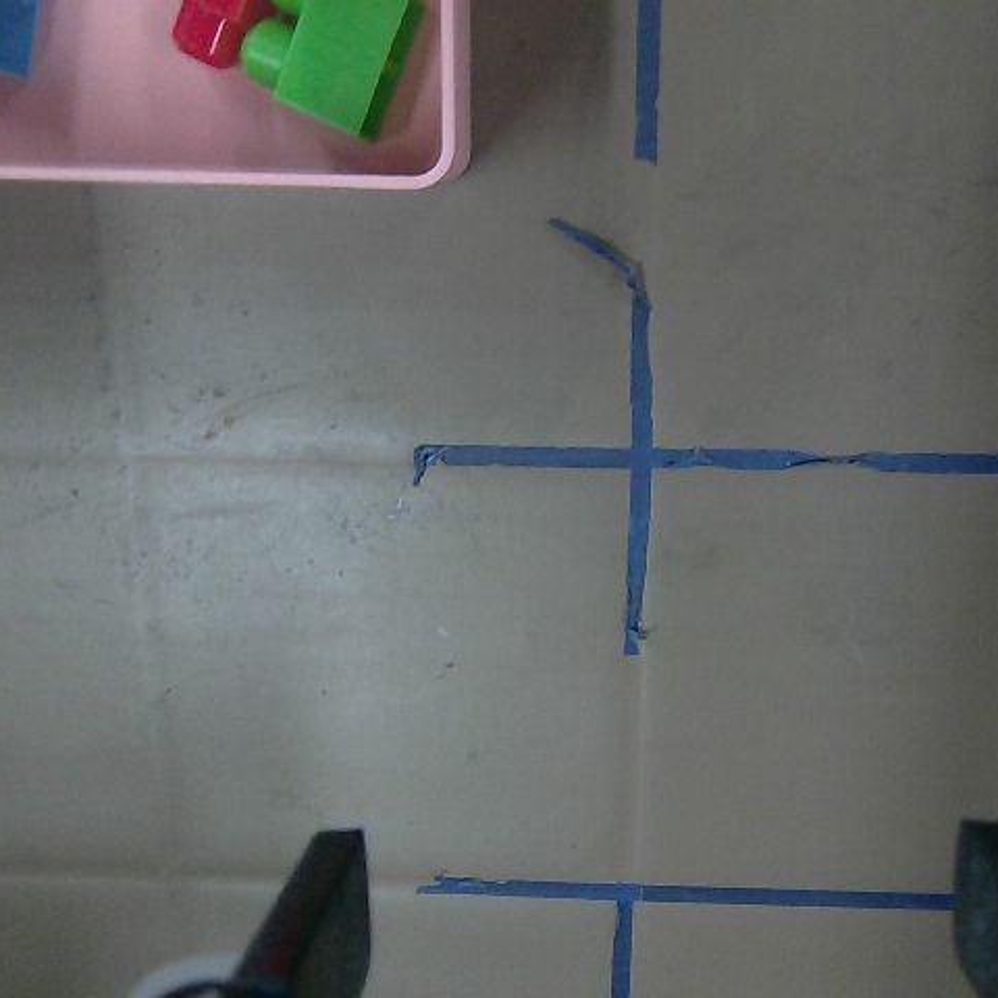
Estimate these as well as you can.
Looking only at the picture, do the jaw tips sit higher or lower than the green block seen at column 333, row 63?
Lower.

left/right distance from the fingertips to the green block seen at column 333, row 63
113 mm left.

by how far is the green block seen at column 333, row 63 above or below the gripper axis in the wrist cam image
206 mm up.

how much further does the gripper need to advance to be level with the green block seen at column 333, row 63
Roughly 251 mm.

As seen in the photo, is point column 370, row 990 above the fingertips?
No.

